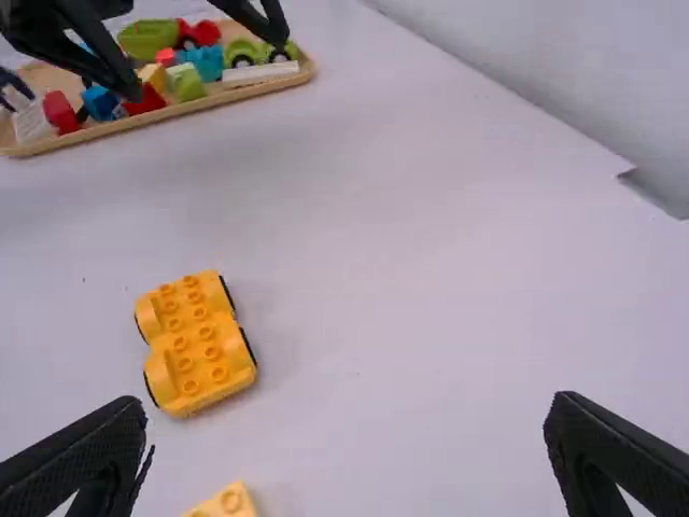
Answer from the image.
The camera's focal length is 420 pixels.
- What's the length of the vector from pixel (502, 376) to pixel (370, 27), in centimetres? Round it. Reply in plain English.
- Measured point to point, pixel (502, 376) and pixel (370, 27) are 59 centimetres apart.
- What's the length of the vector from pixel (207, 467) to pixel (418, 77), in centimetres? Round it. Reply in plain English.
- Measured point to point, pixel (207, 467) and pixel (418, 77) are 49 centimetres apart.
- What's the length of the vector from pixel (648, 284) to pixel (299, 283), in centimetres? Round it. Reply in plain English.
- Measured point to point, pixel (648, 284) and pixel (299, 283) are 24 centimetres apart.
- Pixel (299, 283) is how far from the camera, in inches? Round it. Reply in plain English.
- The camera sees pixel (299, 283) at a depth of 12 inches.
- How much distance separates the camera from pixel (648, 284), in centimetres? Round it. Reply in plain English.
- Pixel (648, 284) appears at a camera distance of 29 centimetres.
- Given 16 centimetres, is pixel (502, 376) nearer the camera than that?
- Nope.
